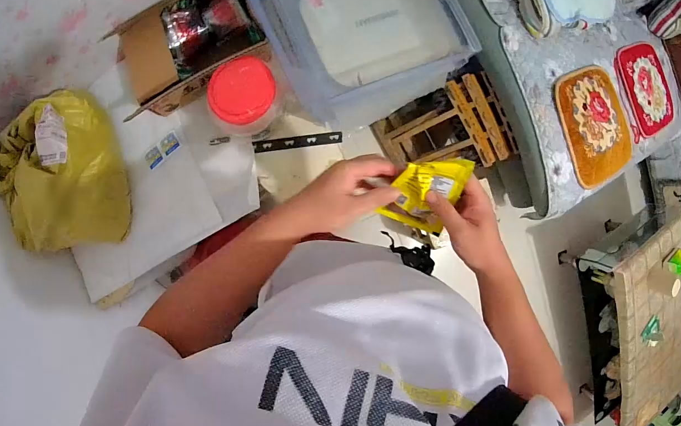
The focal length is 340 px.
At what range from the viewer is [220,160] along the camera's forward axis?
70.3 cm

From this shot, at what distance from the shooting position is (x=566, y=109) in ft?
2.796

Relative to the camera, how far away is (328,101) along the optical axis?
0.555 m

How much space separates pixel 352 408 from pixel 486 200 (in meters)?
0.283

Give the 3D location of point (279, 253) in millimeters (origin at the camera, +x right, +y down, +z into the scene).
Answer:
(-70, 46, 387)

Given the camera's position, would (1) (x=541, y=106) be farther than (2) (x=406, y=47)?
Yes

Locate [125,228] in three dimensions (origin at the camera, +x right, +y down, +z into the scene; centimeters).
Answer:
(-50.3, 2.8, 68.5)

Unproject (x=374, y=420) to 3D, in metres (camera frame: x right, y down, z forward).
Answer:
(0.017, 0.121, 0.174)

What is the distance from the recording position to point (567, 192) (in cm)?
93.7

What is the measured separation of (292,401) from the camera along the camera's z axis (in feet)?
0.567

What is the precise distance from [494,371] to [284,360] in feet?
0.565

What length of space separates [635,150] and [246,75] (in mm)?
1367

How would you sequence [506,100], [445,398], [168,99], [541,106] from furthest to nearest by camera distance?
[506,100] → [541,106] → [168,99] → [445,398]

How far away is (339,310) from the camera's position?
26.4cm

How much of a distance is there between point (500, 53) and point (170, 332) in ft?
3.493

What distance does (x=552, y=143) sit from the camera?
2.930 feet

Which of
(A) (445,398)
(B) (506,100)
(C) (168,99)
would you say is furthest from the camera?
(B) (506,100)

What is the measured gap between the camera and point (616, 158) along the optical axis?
916mm

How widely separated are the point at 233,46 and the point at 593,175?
1099mm

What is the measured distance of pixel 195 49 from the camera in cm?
60.7

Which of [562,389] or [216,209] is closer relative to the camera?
[562,389]

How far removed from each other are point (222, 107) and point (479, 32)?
81.6cm
